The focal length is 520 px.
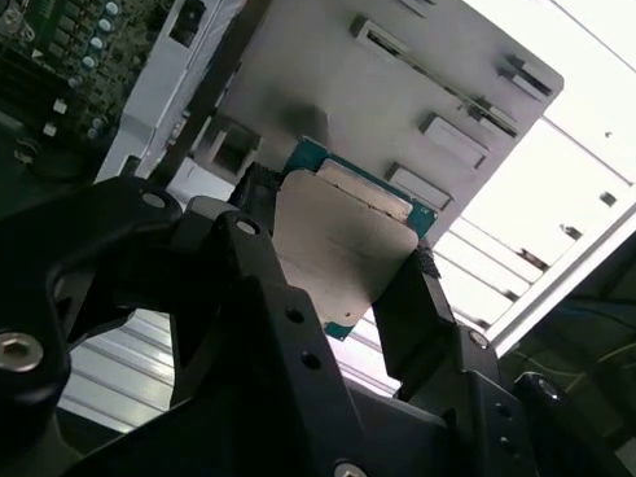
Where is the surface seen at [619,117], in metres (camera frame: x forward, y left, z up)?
(0.417, -0.241, 0.097)

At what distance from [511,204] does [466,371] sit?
1.216 ft

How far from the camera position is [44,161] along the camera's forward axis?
1.194ft

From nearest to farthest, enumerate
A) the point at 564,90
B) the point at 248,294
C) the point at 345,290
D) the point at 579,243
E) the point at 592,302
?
the point at 248,294 → the point at 345,290 → the point at 564,90 → the point at 579,243 → the point at 592,302

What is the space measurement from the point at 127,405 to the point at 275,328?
53.0 cm

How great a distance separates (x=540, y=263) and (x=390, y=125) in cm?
19.9

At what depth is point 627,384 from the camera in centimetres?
158.9

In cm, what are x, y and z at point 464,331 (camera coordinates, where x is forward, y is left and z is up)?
(12.4, -3.5, -2.2)

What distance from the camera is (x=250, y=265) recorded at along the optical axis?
9.9cm

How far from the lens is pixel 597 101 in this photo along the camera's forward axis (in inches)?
16.15

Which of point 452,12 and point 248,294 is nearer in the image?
point 248,294

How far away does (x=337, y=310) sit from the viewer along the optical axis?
0.520 ft

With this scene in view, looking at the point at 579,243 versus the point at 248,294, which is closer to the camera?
the point at 248,294

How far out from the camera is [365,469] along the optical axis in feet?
0.21

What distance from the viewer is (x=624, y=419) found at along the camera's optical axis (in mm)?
1402

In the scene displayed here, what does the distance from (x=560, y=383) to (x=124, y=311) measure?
5.650 ft

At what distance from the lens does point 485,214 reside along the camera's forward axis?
1.476 feet

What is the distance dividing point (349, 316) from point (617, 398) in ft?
5.40

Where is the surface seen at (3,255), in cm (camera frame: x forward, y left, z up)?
(7.4, 4.7, -0.3)

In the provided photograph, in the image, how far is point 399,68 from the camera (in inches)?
15.22

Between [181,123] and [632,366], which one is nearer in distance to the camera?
[181,123]

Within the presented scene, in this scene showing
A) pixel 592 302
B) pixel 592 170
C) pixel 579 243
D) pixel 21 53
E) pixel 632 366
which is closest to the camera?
pixel 21 53
